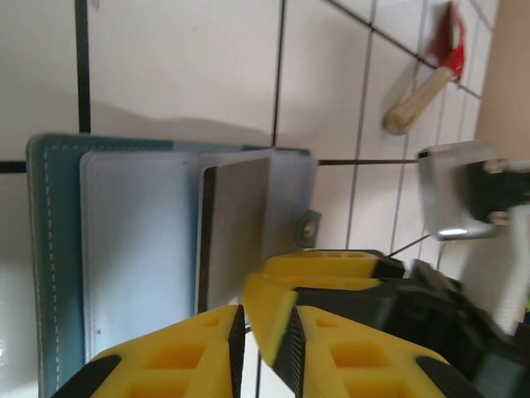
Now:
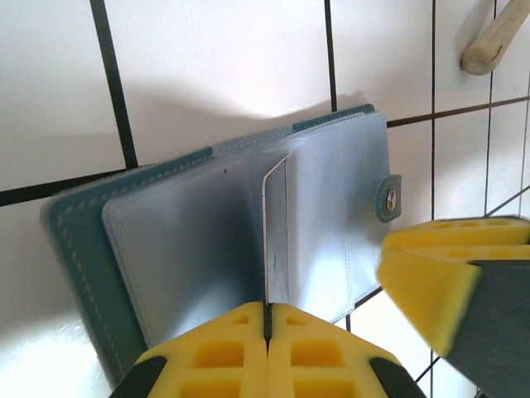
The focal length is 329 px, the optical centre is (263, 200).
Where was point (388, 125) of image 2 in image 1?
[319, 163]
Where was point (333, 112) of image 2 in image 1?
[273, 145]
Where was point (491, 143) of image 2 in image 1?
[403, 195]
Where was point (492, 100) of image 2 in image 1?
[405, 158]
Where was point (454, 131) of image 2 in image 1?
[372, 178]
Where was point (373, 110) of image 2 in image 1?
[306, 148]
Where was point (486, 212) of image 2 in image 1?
[392, 252]
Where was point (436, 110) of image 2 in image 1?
[359, 158]
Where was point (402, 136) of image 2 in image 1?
[328, 174]
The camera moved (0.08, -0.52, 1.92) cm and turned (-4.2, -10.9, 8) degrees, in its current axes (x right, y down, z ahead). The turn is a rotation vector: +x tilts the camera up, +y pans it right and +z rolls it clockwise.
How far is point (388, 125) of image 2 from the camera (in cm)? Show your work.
Same point in image 1: (319, 163)
Lens distortion: small
With the camera's turn undone = (319, 163) rotated by (4.2, 10.9, -8) degrees = (379, 123)
Parallax in x = 379 − 388 = -9 px, too small to triangulate
Depth by eye ≈ 19.0 cm
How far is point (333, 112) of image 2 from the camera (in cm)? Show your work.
Same point in image 1: (273, 145)
Lens distortion: small
With the camera's turn undone = (273, 145) rotated by (4.2, 10.9, -8) degrees = (327, 113)
Parallax in x = 327 − 333 = -6 px, too small to triangulate
Depth by eye ≈ 16.0 cm
